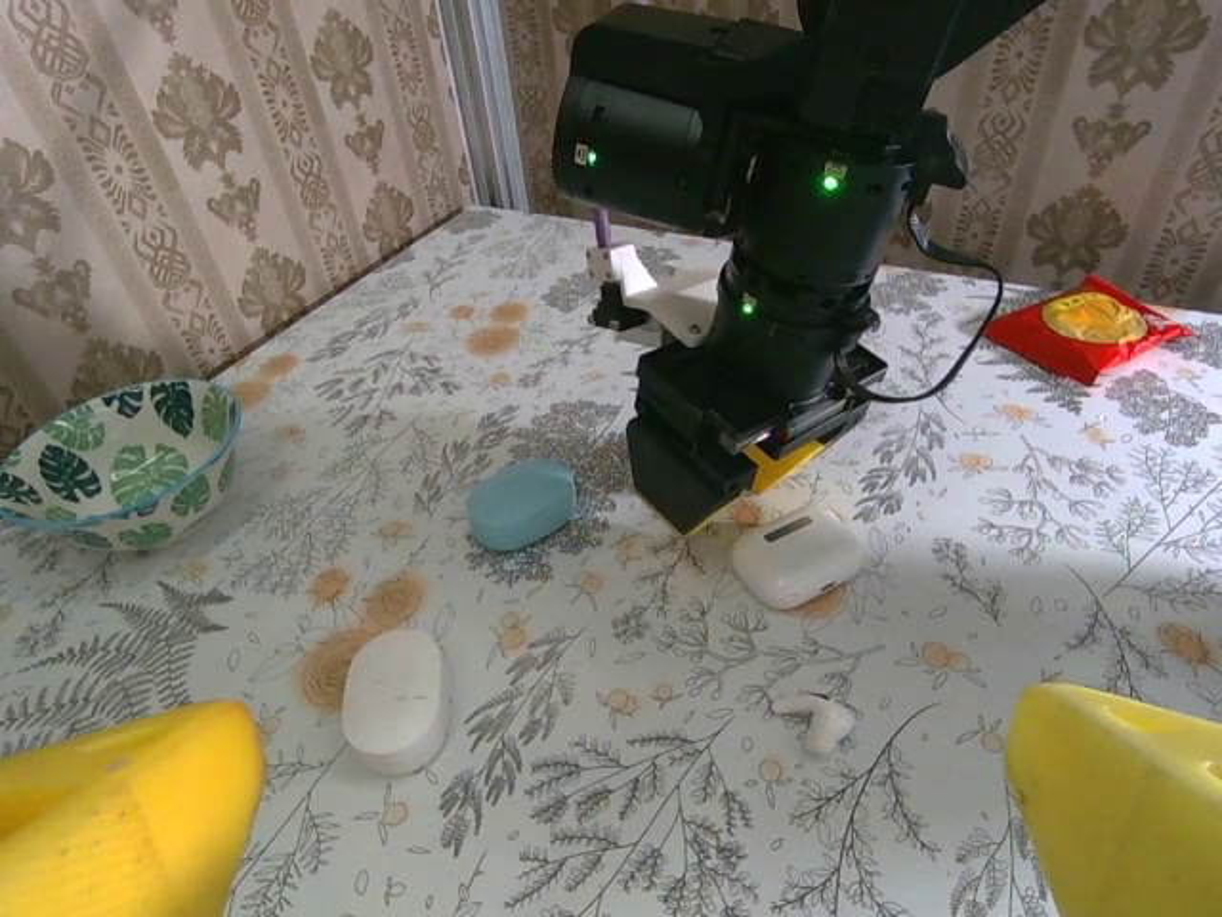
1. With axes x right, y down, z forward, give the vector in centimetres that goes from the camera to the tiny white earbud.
(8.1, 10.4, 29.4)
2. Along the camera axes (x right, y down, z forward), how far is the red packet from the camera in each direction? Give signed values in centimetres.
(30.7, -9.2, 48.6)
